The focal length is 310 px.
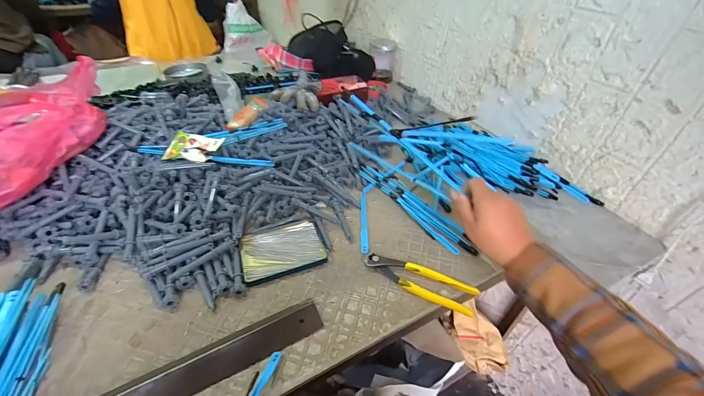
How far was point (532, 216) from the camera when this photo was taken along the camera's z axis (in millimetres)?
558

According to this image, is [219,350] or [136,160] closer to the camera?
[219,350]

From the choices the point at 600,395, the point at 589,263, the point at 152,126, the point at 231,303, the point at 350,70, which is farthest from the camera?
the point at 350,70

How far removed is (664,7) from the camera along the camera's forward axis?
0.437 metres

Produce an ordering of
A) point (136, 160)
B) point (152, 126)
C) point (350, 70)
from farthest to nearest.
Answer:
point (350, 70) > point (152, 126) > point (136, 160)

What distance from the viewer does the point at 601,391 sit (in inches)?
11.06

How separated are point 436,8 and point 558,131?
44.3cm

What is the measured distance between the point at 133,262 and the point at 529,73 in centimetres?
79.9

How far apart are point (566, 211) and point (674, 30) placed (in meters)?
0.303

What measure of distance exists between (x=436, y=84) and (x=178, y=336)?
839mm

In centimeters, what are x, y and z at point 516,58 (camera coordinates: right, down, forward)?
(34.5, -29.3, 64.5)

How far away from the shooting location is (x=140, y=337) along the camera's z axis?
0.395m

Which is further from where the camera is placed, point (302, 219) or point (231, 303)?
point (302, 219)

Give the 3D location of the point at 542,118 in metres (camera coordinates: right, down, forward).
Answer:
(0.394, -0.165, 0.635)

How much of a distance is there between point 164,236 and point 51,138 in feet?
0.862

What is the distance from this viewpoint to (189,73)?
99.9 centimetres

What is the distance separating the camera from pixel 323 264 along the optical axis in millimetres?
485

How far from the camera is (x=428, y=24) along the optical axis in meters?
0.832

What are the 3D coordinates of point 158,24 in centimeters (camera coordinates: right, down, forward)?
(-98.5, -88.5, 156.5)

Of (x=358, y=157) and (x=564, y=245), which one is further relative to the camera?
(x=358, y=157)

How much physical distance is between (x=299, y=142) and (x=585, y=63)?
0.549 meters

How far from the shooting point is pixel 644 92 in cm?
48.4

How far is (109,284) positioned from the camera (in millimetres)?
452
